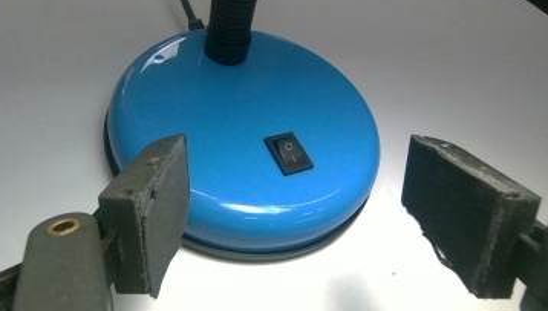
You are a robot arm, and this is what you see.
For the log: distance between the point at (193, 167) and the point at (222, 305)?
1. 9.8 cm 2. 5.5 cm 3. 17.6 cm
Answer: 2.
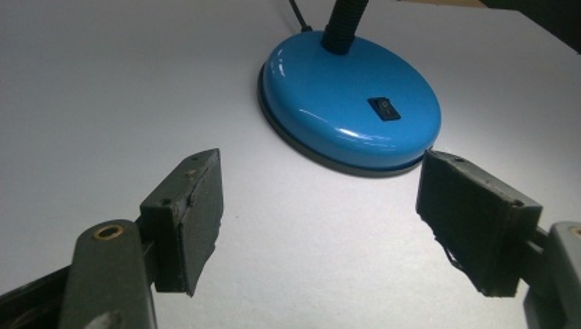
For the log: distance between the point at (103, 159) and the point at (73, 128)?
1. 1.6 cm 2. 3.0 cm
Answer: 2.
